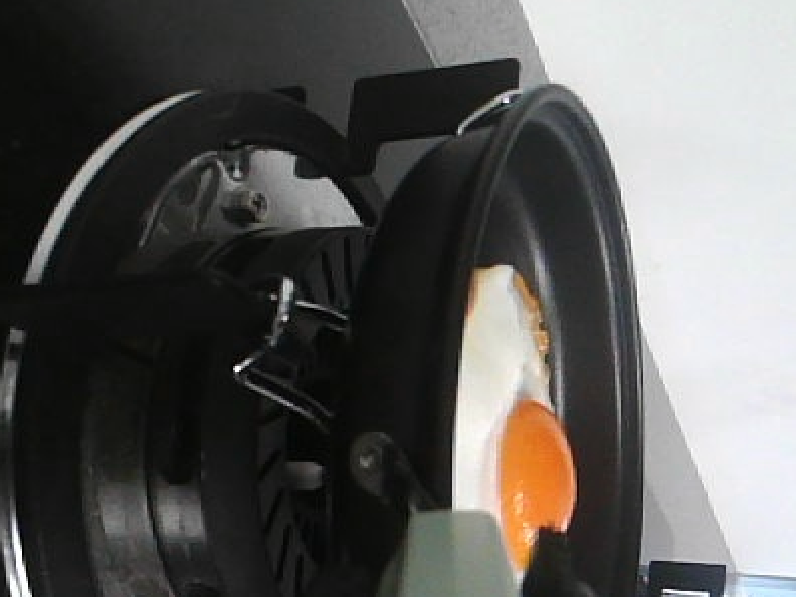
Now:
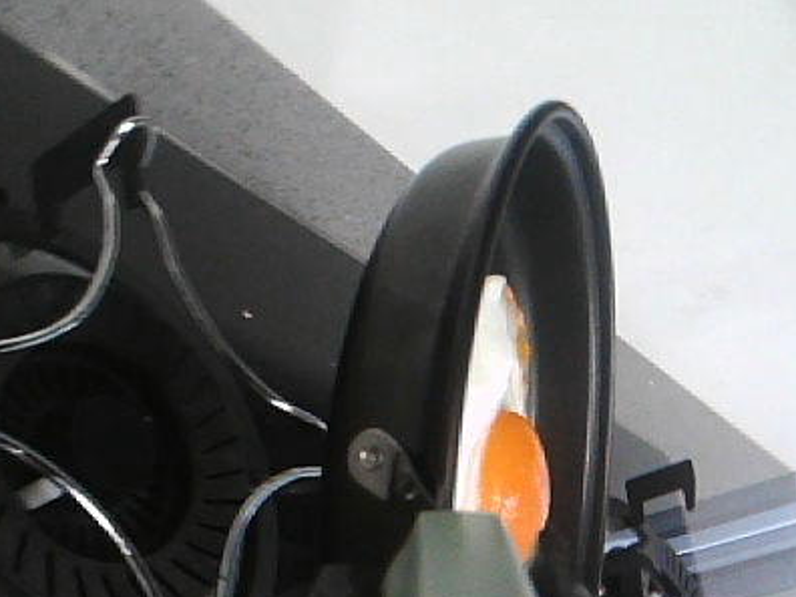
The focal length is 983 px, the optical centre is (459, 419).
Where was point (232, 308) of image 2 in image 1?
hidden
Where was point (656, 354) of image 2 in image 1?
[689, 428]
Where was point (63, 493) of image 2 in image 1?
[319, 485]
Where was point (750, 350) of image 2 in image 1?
[777, 462]
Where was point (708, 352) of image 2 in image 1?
[739, 449]
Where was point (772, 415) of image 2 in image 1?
[755, 521]
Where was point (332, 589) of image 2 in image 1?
on the gripper
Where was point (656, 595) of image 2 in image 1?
out of view
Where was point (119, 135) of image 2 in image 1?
[499, 105]
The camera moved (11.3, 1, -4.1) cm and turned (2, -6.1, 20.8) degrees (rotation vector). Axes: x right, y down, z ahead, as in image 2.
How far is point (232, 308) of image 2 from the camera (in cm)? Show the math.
In image 1: hidden, so can't triangulate
Depth ≈ 43.1 cm
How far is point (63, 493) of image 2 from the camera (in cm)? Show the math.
In image 1: (319, 485)
Lens distortion: small
Without the rotation = (319, 485) rotated by (-2, 6.1, -20.8) degrees = (460, 545)
Parallax in x = 460 - 63 = 397 px
Pixels from centre = 460 - 459 = 1 px
Depth = (focal length * move right - pixels from centre * move ahead) / parallax = (983 * 11.3 - 1 * (-4.1)) / 397 = (11107.9 - (-4.1)) / 397 = 11112 / 397 = 28.0 cm
